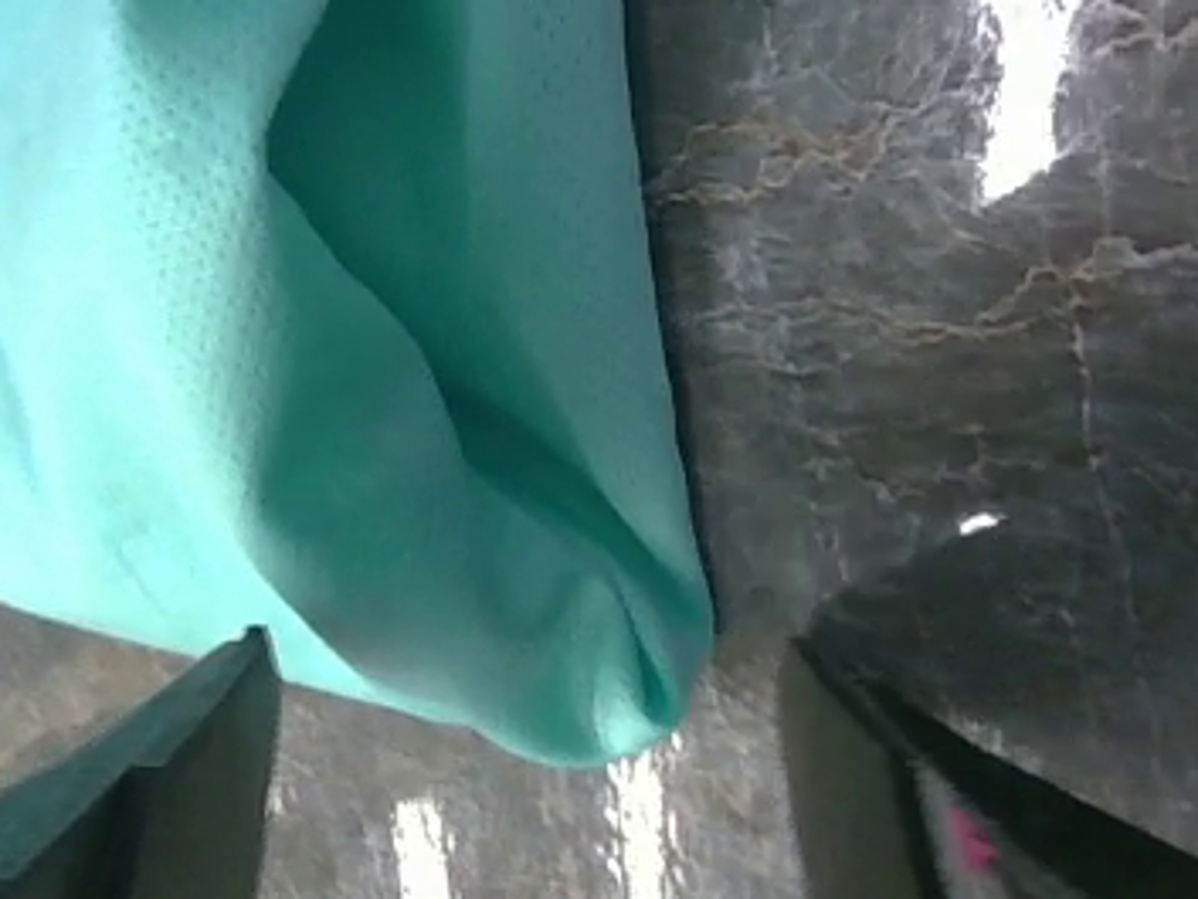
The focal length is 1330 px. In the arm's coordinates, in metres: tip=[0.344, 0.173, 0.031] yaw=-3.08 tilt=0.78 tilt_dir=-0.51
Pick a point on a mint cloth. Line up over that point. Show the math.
Mint cloth: pixel (127, 42)
Going straight down, the gripper lands at: (547, 661)
Offset right in the image: about -0.036 m
Offset up in the image: about 0.066 m
Image right, in the arm's axes = (cos(yaw), sin(yaw)) = (cos(-3.08), sin(-3.08)) = (-0.998, -0.062)
Image up, in the arm's axes = (-sin(yaw), cos(yaw)) = (0.062, -0.998)
Move = offset right * image right + offset up * image up = -0.036 * (-0.998, -0.062) + 0.066 * (0.062, -0.998) = (0.040, -0.064) m
Target = tip + move = (0.344, 0.173) + (0.040, -0.064) = (0.384, 0.109) m
Distance to move = sqrt(0.040^2 + (-0.064)^2) = 0.075 m
Already lined up (within 0.02 m)? 0.075 >= 0.02, so no
